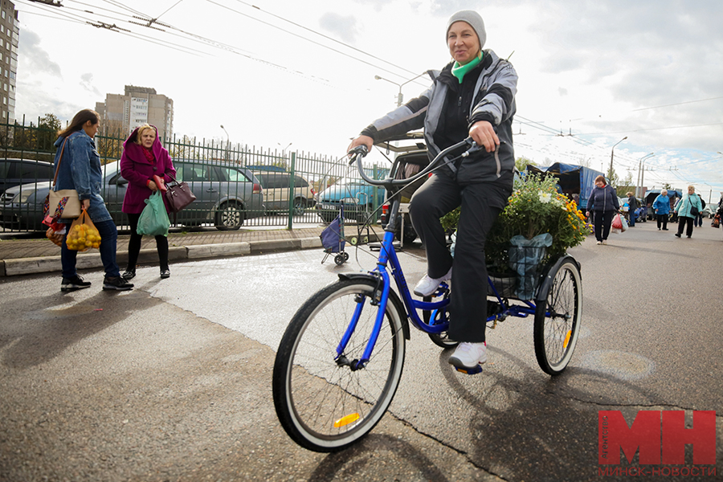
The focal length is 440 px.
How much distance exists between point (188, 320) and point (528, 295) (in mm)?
2832

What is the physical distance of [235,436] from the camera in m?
2.06

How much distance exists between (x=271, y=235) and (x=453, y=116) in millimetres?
7724

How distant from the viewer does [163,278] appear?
567cm

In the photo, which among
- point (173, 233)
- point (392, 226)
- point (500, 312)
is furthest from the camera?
point (173, 233)

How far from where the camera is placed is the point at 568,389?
271 centimetres

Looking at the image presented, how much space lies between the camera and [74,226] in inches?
186

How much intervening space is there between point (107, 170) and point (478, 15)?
879 centimetres

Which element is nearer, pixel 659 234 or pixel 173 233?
pixel 173 233

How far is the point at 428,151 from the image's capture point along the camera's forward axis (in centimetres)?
274

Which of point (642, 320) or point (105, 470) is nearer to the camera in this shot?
point (105, 470)

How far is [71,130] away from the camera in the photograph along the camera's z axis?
4777 millimetres

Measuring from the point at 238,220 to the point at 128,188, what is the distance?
540 cm

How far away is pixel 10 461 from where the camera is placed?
70.8 inches

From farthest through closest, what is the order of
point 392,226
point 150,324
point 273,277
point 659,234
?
point 659,234, point 273,277, point 150,324, point 392,226

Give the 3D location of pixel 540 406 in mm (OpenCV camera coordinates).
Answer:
(999, 923, 2469)

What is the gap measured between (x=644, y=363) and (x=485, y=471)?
6.56ft

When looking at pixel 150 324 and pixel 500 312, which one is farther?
pixel 150 324

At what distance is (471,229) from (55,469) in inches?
84.2

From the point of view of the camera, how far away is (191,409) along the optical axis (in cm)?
230

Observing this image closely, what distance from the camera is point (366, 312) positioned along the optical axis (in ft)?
6.66

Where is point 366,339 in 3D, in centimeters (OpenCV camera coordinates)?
(2, 45, 204)

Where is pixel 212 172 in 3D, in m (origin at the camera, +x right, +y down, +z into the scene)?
(-3.52, -1.62, 10.44)
